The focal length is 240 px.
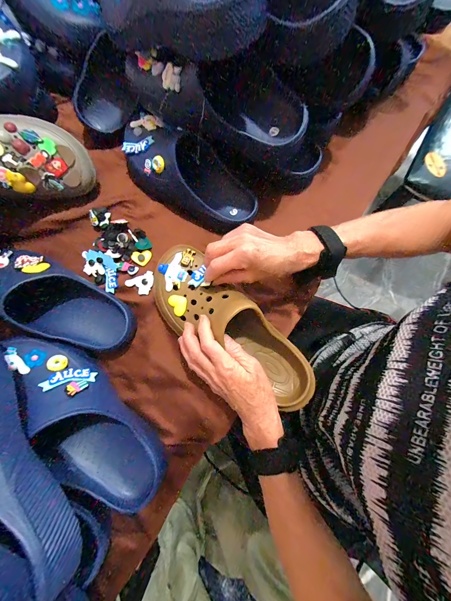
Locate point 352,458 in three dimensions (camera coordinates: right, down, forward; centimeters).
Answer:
(11.1, 13.8, 20.7)

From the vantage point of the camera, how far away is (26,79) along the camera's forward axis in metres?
0.38

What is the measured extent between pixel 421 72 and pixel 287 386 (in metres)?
0.70

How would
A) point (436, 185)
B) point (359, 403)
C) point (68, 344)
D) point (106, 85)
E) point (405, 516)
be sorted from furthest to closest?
1. point (436, 185)
2. point (106, 85)
3. point (68, 344)
4. point (359, 403)
5. point (405, 516)

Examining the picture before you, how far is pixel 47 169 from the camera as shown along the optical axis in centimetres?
37.7

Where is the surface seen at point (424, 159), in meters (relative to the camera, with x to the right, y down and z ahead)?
(0.543, -0.386, 0.648)

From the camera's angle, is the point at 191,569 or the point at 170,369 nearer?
the point at 170,369

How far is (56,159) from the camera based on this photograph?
0.38 meters

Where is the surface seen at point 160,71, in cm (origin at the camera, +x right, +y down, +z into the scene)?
(-9.0, -31.7, 32.7)

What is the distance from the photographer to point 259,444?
290 millimetres

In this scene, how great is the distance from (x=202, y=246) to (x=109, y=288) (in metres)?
0.17

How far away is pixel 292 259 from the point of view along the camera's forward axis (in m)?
0.30

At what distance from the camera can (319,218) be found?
2.574ft

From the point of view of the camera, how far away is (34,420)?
0.28 meters

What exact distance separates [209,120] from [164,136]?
81 mm

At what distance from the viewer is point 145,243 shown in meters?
0.42

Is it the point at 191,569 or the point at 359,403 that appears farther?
the point at 191,569

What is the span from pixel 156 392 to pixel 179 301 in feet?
0.50

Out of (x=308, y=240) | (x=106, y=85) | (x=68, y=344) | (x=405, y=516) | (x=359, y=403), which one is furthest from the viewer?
(x=106, y=85)

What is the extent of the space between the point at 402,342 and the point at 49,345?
43.7 centimetres

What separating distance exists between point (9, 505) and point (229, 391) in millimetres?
226

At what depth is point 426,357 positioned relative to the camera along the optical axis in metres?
0.20

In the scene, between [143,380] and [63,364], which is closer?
[63,364]
